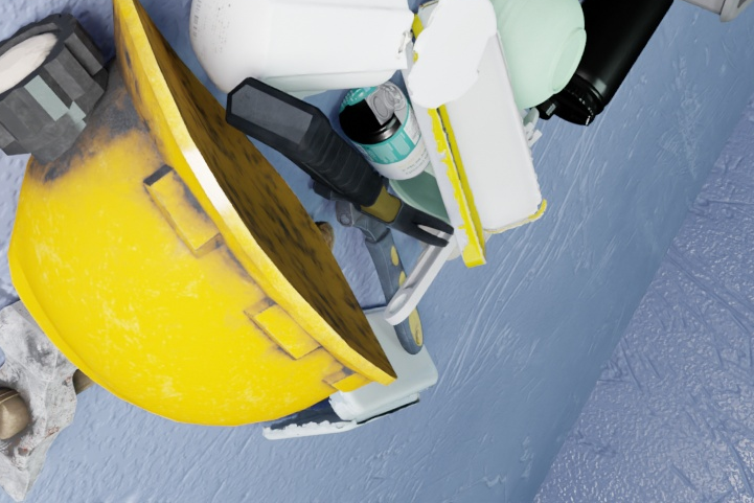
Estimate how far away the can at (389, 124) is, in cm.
76.3
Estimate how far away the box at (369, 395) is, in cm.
92.9
